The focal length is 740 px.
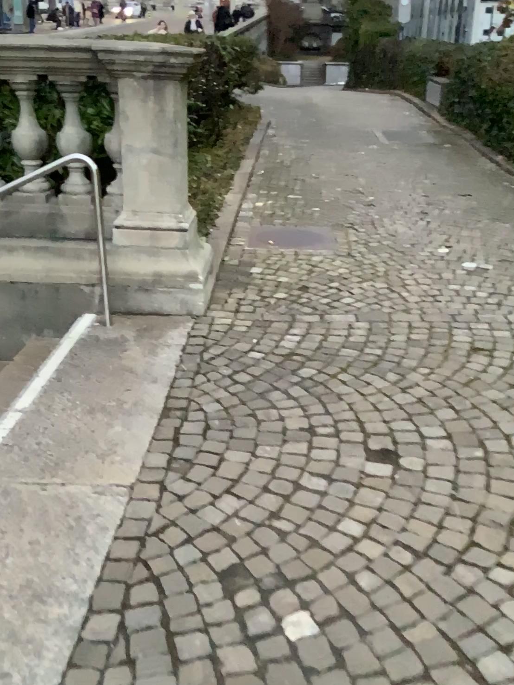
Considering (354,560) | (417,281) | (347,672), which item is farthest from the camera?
(417,281)

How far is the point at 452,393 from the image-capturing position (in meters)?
3.35

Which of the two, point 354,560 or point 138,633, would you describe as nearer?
point 138,633

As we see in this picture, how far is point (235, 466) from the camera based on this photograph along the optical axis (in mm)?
2791

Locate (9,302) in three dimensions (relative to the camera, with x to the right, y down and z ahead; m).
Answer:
(-1.43, -0.23, 4.26)

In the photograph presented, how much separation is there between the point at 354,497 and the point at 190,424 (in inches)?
31.4

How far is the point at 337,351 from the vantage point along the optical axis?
3.80 meters

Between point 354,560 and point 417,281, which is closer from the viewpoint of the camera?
point 354,560

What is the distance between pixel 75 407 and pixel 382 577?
158cm

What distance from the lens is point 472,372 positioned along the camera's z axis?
3551 millimetres

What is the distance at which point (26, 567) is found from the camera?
7.33ft

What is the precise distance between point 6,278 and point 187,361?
131cm

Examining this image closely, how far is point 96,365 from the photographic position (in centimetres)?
361

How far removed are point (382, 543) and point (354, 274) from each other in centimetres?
279

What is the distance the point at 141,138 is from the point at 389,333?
1.73 meters

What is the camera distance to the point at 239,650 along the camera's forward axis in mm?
1971

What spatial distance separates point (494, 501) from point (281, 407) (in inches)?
40.1

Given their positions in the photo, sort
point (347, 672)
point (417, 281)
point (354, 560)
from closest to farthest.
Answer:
point (347, 672), point (354, 560), point (417, 281)

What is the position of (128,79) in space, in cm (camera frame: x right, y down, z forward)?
(-69, -140, 390)

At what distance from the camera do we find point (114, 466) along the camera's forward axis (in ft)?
9.07

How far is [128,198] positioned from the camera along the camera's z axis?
13.6 feet

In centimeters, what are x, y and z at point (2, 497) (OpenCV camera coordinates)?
(-88, 54, 258)
